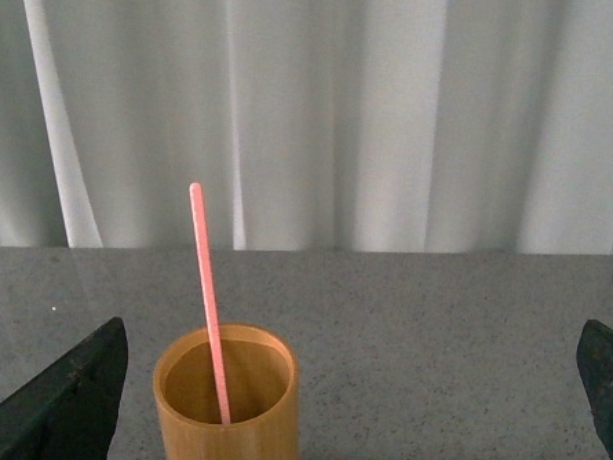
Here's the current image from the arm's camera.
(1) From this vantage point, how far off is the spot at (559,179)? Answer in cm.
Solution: 59.5 cm
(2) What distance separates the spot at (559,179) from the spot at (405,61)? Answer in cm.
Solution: 22.1 cm
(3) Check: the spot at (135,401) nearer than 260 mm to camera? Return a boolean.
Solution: false
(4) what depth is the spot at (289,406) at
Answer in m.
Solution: 0.300 m
